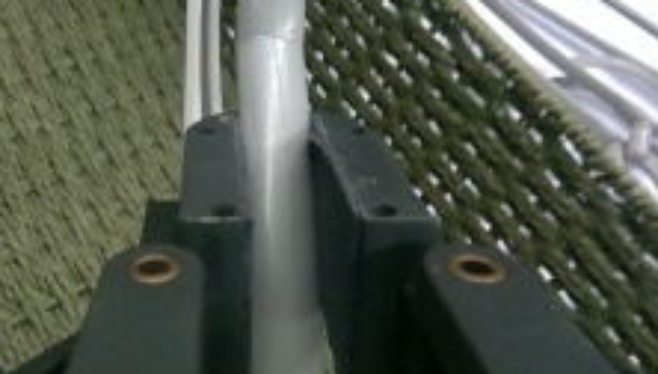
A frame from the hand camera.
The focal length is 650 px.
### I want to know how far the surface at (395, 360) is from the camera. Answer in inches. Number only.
3.4

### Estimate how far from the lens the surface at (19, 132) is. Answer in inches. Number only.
9.8

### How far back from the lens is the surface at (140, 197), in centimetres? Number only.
26.3

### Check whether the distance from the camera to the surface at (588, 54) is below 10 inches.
No.

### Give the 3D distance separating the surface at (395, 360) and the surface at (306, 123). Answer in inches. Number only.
1.8

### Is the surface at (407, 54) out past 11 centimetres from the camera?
Yes.

